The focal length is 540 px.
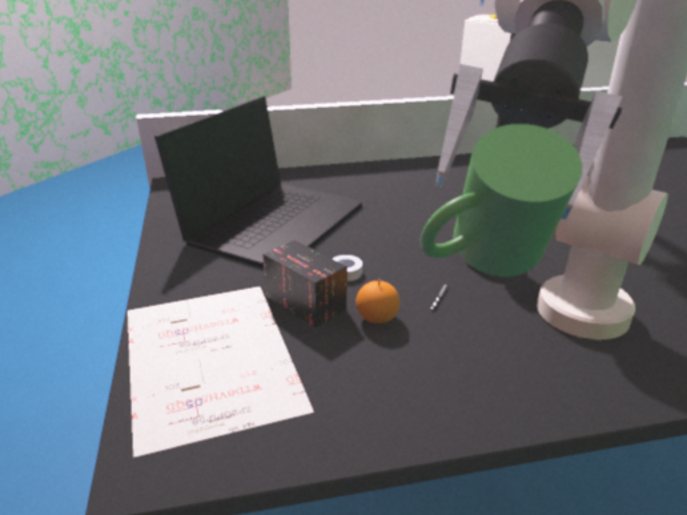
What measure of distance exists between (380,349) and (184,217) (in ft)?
1.54

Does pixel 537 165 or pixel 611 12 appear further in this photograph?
pixel 611 12

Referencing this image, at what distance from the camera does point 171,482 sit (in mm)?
561

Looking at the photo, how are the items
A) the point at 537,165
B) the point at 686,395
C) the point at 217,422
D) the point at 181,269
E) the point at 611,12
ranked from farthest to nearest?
the point at 181,269
the point at 686,395
the point at 217,422
the point at 611,12
the point at 537,165

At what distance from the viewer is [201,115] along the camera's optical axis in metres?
1.27

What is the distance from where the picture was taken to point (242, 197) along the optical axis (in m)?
1.14

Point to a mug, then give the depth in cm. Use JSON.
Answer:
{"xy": [509, 200], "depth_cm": 33.8}

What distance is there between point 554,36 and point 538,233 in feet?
0.59

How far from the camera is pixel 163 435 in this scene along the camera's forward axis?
615mm

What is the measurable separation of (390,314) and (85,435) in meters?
1.38

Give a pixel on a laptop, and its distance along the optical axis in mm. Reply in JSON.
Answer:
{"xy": [241, 188], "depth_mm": 1135}

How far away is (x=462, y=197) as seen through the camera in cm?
35.7

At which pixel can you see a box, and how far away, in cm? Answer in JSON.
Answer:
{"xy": [305, 282], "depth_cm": 77.6}

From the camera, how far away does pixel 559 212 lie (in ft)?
1.16

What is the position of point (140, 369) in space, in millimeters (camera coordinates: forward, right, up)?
(713, -273, -150)

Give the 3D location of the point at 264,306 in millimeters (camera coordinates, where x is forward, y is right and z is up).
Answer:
(844, -125, -78)

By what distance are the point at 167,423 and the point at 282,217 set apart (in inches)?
21.70

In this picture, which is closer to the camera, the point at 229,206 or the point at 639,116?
the point at 639,116

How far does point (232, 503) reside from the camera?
0.55 m

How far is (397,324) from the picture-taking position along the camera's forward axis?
810mm
